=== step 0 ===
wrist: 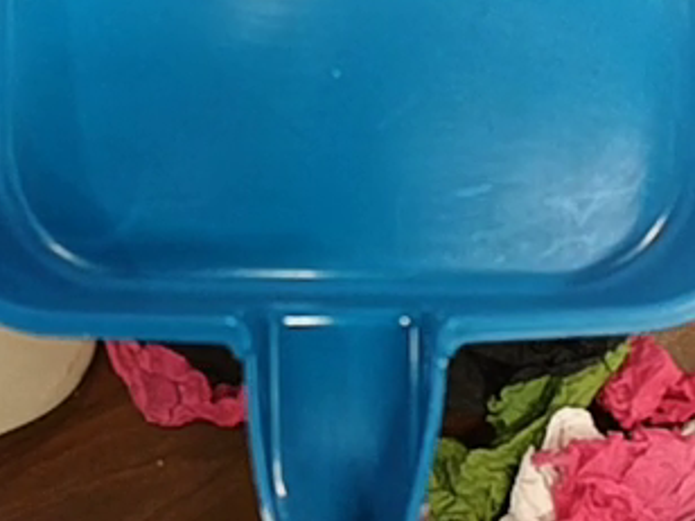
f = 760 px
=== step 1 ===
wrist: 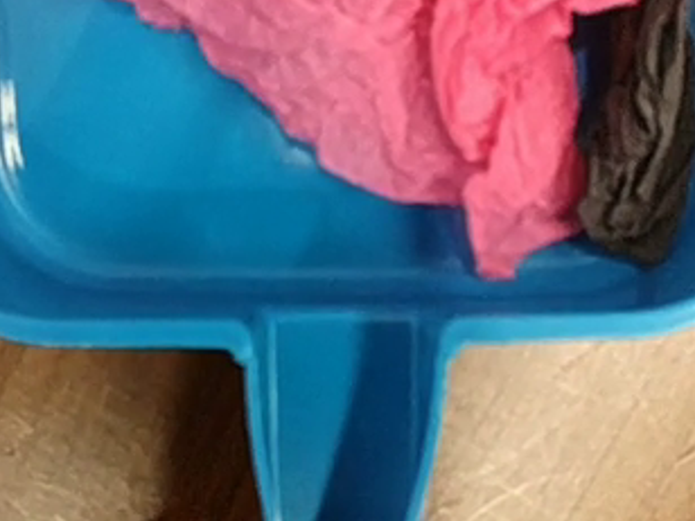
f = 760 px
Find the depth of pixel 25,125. ~10 centimeters
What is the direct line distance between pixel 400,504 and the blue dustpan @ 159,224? ~5 centimeters
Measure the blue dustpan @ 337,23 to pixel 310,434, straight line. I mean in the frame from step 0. ~6 centimeters
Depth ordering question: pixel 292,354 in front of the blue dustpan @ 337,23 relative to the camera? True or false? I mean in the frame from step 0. true
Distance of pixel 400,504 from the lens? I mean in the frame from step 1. ~8 centimeters
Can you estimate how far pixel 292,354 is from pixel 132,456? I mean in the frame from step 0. ~23 centimeters
